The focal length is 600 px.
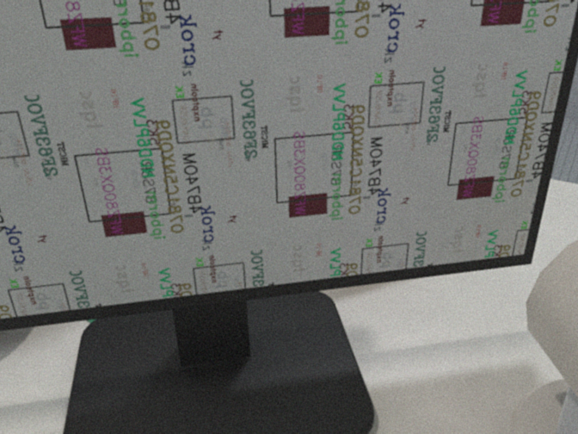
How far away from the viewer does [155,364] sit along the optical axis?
475 mm

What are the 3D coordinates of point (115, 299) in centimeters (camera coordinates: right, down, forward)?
(-12.0, 5.7, 41.8)

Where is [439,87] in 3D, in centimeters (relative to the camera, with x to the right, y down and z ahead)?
(9.6, -8.2, 37.9)

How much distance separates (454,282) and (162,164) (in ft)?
1.080

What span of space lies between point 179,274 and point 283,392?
0.120m

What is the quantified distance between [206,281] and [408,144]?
0.168 metres

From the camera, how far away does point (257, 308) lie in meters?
0.532

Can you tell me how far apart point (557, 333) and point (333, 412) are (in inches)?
6.68

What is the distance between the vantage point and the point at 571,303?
0.328 meters

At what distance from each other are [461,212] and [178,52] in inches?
8.92

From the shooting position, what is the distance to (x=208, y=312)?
450mm

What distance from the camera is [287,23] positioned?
34.4 cm

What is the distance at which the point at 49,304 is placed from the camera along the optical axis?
0.411 m

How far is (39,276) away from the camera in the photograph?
1.310ft

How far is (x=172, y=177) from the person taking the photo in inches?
14.94

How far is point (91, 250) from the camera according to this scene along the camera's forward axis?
396mm

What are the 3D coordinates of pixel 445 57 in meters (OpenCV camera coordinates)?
(0.097, -0.099, 0.370)
